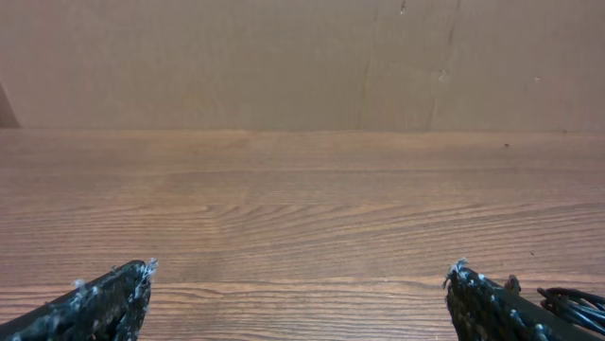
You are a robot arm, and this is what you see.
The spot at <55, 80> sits 55 cm from the camera.
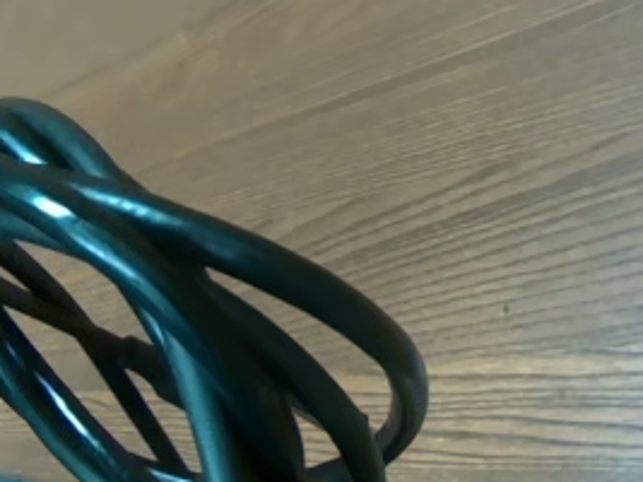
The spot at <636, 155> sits 42 cm from the camera.
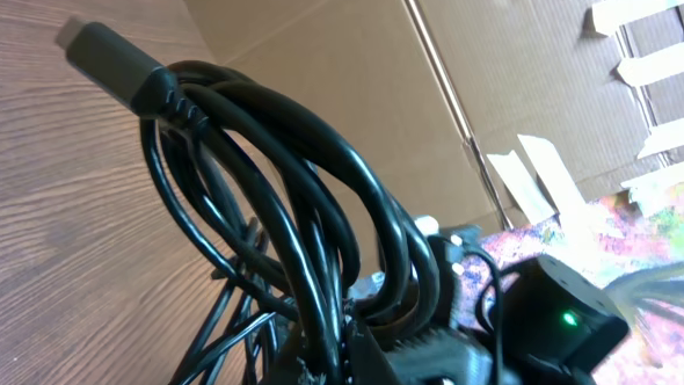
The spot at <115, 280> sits 44 cm from the camera.
